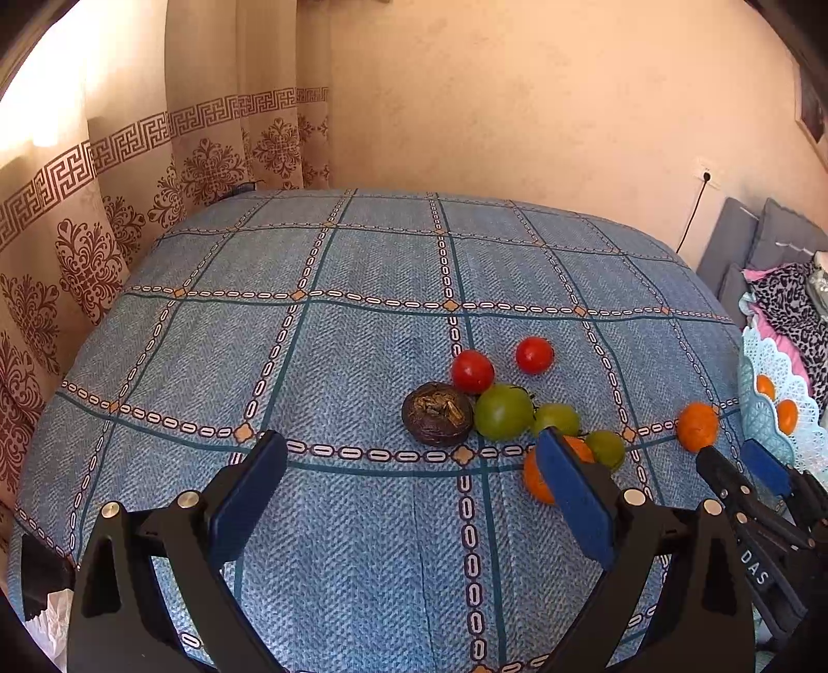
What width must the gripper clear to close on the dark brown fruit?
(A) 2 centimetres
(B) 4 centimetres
(B) 4 centimetres
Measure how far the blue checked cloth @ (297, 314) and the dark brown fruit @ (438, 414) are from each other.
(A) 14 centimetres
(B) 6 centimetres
(A) 14 centimetres
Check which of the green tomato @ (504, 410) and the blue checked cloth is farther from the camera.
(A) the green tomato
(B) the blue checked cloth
(B) the blue checked cloth
